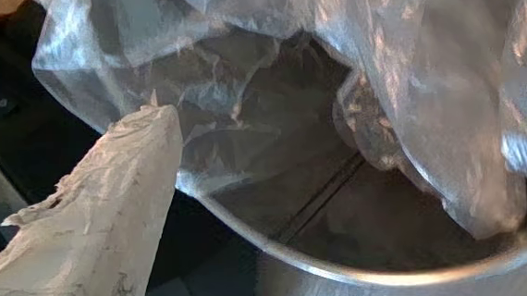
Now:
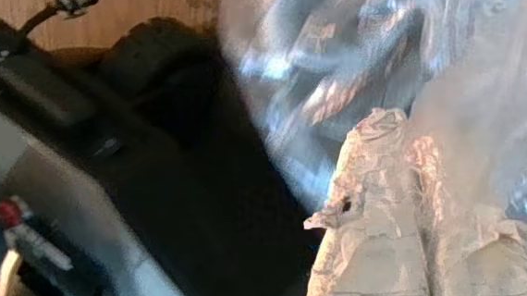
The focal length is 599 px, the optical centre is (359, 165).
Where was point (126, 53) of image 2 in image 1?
[30, 14]
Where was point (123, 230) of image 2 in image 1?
[12, 193]
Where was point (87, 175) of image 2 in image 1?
out of view
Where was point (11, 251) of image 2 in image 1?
out of view
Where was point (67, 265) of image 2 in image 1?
out of view
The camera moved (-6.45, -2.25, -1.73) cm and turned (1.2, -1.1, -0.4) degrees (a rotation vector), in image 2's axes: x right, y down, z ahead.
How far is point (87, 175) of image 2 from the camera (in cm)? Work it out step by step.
Same point in image 1: out of view, so can't triangulate
Estimated depth ≈ 44.3 cm
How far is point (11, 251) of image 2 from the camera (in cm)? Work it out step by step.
Same point in image 1: out of view, so can't triangulate
Estimated depth ≈ 66.7 cm
